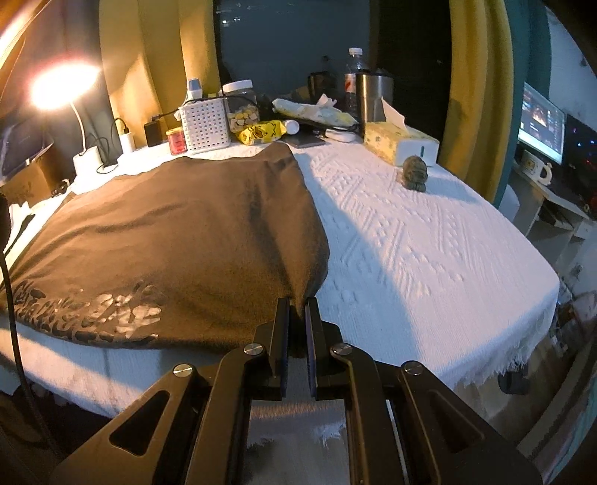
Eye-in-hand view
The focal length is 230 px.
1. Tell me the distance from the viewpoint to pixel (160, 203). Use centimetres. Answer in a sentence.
Pixel (160, 203) lies at roughly 23.8 centimetres from the camera.
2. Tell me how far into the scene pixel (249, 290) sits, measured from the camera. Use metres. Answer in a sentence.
Looking through the camera, pixel (249, 290) is about 0.144 metres away.
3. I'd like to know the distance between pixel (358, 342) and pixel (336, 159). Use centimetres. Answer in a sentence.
The distance of pixel (358, 342) from pixel (336, 159) is about 29.8 centimetres.
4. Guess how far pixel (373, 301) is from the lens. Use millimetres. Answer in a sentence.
Pixel (373, 301) appears at a camera distance of 147 millimetres.
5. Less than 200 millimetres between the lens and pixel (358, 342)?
Yes
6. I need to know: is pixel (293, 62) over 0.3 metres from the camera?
Yes
